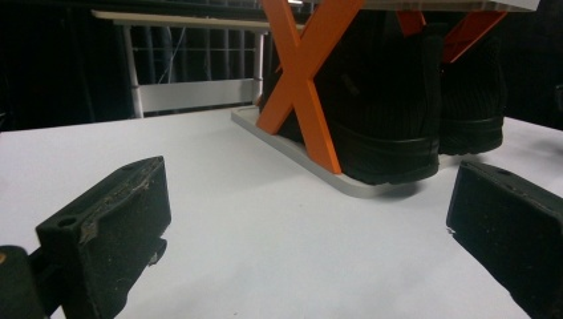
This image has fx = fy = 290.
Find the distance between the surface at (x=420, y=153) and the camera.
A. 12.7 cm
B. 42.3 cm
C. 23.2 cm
C. 23.2 cm

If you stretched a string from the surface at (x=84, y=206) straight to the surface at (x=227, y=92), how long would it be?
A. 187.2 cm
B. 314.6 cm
A. 187.2 cm

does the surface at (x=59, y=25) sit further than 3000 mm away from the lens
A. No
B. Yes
A. No

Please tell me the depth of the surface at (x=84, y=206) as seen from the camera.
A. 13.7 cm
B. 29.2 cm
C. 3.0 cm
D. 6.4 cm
D. 6.4 cm

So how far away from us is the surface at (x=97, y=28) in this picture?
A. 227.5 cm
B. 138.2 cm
B. 138.2 cm

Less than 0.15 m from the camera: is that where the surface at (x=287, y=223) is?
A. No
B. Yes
A. No

